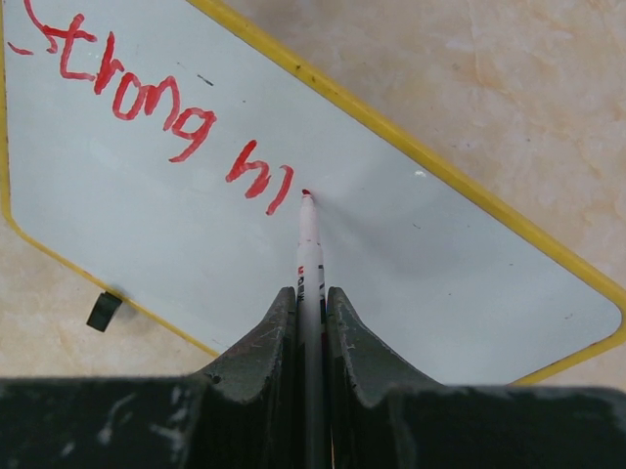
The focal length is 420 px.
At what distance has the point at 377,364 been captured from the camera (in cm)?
7.9

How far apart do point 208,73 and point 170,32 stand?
19mm

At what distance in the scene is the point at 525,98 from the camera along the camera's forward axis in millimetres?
351

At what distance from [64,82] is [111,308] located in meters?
0.154

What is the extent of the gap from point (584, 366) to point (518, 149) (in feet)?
0.639

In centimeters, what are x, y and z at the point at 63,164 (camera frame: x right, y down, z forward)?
(-13.2, -3.7, 22.6)

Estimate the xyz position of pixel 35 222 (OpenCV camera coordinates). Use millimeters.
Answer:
(-175, -8, 270)

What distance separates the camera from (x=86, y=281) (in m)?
0.315

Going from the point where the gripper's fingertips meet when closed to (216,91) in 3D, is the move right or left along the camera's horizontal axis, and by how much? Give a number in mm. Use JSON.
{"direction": "left", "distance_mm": 39}

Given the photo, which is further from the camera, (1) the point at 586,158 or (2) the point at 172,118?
(1) the point at 586,158

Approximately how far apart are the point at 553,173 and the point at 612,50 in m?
0.125

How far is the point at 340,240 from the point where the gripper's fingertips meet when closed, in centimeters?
5.3

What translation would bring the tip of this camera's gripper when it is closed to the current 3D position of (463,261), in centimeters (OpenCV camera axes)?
(6.4, -1.0, 3.3)

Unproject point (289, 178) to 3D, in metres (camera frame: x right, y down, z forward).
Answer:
(-0.010, -0.024, 0.184)

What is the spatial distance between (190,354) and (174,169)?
17.0 cm

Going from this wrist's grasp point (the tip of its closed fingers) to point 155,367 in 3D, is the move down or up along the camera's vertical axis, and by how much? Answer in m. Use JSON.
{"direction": "down", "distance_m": 0.078}

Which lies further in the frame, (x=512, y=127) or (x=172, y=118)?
(x=512, y=127)

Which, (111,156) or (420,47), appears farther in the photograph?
(420,47)

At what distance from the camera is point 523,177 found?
35.0cm

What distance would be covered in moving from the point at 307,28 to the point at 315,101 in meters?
0.211

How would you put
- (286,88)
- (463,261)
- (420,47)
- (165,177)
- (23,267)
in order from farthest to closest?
(420,47) > (23,267) > (165,177) > (463,261) > (286,88)

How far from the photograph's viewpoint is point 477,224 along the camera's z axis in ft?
0.551

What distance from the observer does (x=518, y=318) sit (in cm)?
19.1

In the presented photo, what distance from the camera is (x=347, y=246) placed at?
198 mm

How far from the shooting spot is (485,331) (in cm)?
20.4

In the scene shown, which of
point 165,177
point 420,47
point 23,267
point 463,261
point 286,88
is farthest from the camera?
point 420,47

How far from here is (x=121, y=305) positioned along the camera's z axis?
0.316 m
